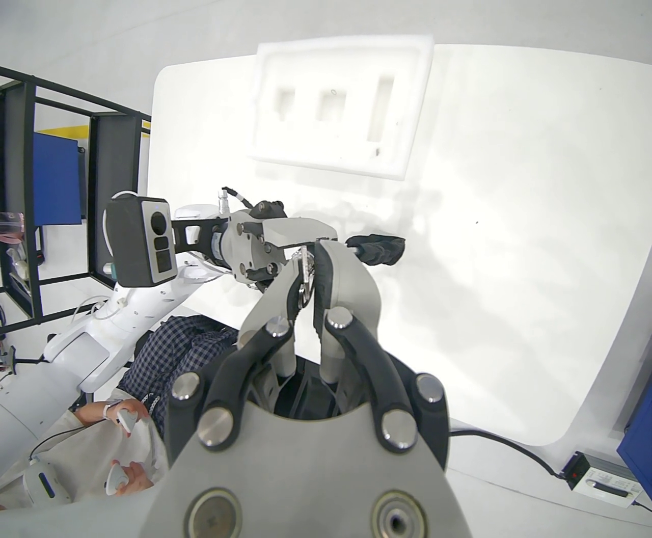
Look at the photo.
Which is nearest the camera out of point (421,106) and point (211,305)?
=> point (421,106)
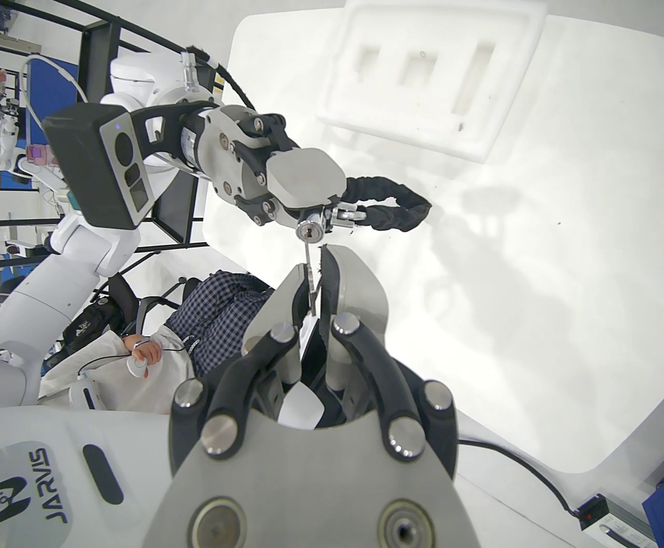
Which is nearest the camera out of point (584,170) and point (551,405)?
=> point (584,170)
